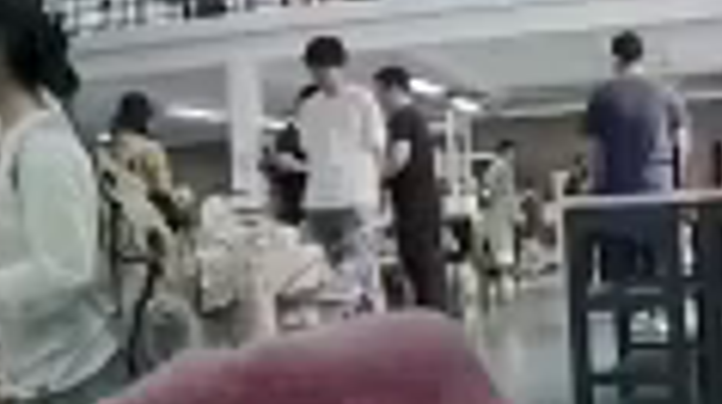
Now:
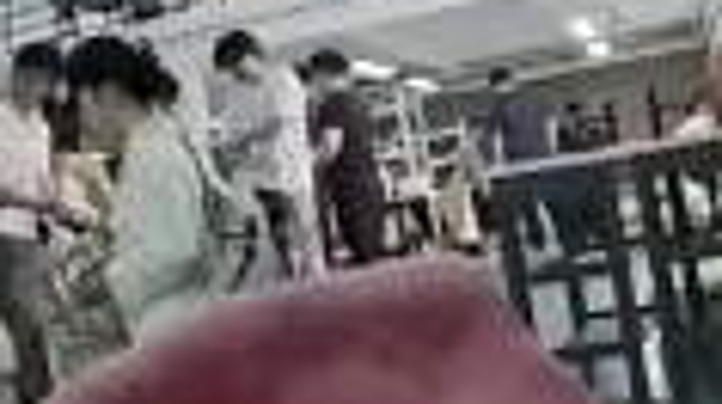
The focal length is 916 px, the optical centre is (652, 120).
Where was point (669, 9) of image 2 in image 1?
[717, 58]
